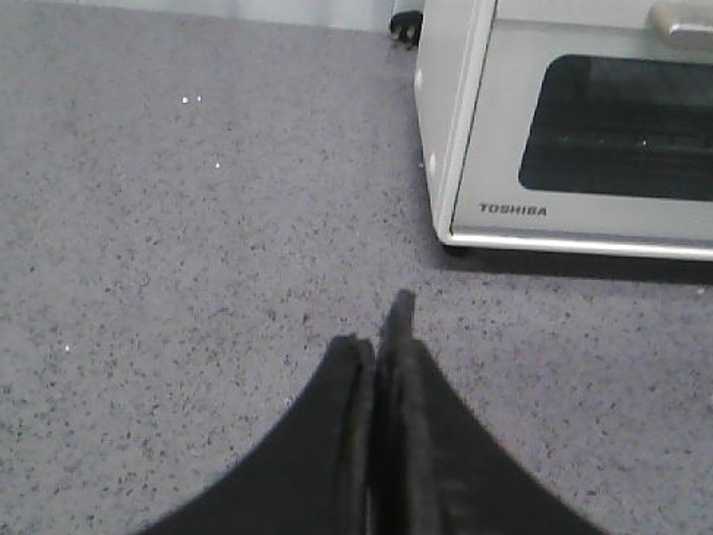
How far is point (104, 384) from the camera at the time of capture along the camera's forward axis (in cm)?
37.3

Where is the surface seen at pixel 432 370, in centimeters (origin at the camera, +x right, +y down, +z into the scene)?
(1.1, 1.5, 10.7)

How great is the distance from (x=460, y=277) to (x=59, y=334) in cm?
23.3

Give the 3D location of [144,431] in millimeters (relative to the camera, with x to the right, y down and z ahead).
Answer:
(-101, 78, 354)

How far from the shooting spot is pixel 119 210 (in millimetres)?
478

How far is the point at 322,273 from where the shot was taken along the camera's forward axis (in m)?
0.446

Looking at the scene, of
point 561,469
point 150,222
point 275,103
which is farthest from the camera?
point 275,103

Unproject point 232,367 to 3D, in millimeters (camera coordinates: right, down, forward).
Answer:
(-65, 52, 386)

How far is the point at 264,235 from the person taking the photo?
18.46 inches

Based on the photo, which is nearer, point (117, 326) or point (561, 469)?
point (561, 469)

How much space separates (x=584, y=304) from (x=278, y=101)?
31.1 cm

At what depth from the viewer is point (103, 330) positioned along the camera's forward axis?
40.0cm

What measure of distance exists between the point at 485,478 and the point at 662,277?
16.91 inches

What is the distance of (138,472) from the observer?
33.8cm

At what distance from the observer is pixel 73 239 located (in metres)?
0.454

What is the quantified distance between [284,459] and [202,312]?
0.343 meters

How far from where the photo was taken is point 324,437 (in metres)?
0.086

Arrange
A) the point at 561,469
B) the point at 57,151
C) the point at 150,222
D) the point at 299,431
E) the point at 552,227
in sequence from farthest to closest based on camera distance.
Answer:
the point at 57,151 > the point at 150,222 > the point at 552,227 > the point at 561,469 > the point at 299,431

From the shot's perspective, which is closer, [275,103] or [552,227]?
[552,227]

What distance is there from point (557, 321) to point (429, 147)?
138 millimetres

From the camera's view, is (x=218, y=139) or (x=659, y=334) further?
(x=218, y=139)

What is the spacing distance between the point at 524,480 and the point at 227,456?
0.287 metres

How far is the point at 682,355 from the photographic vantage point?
1.359ft
